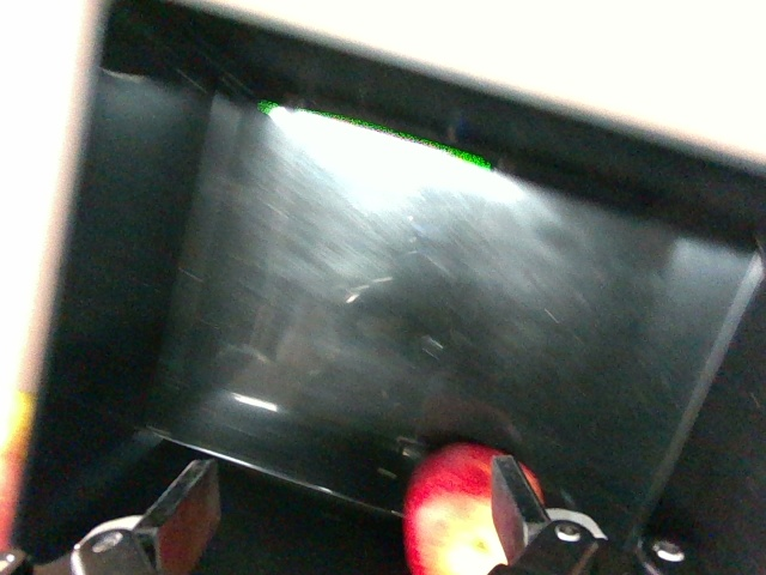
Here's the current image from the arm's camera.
- How far does the apple near (450, 536) sit to either side of the jaws?
- right by 4.2 cm
- How far forward along the tool axis does the apple near (450, 536) sit relative to the gripper's fingertips?
- 5.8 cm
- Find the gripper-frame vertical offset from the pointing axis to the apple near (450, 536).
- down by 6.3 cm
